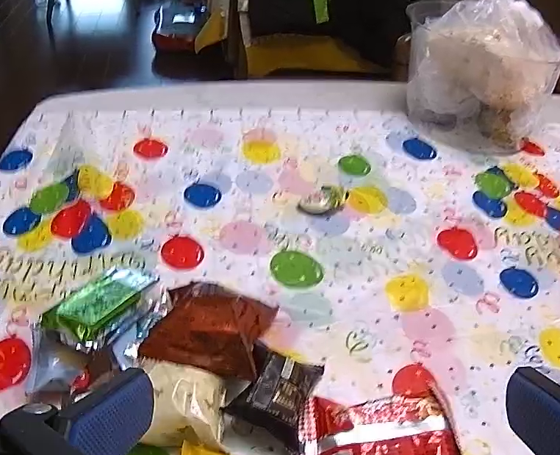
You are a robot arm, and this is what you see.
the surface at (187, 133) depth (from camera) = 0.662 m.
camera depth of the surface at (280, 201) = 0.567 m.
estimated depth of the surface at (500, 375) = 0.404 m.
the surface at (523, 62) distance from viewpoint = 0.592 m.
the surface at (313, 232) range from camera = 0.531 m.
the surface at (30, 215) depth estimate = 0.522 m.
